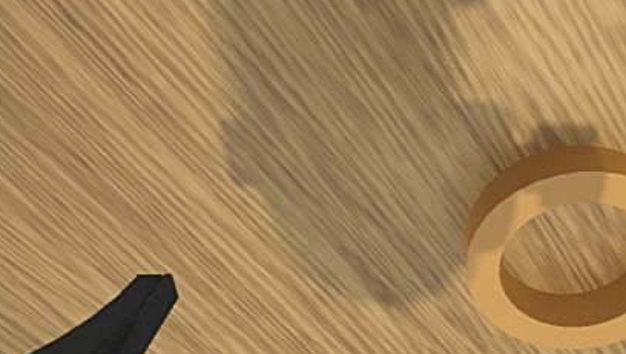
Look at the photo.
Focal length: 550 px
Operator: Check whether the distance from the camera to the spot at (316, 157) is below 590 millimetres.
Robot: yes
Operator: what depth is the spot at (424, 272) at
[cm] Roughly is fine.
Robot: It's roughly 29 centimetres from the lens.
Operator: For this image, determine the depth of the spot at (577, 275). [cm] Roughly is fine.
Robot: Estimated at 27 centimetres.
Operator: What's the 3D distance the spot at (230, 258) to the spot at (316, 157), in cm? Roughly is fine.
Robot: Best guess: 8 centimetres.
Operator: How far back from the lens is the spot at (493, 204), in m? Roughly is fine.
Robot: It's 0.24 metres away.
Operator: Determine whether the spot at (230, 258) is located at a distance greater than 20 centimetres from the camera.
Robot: yes
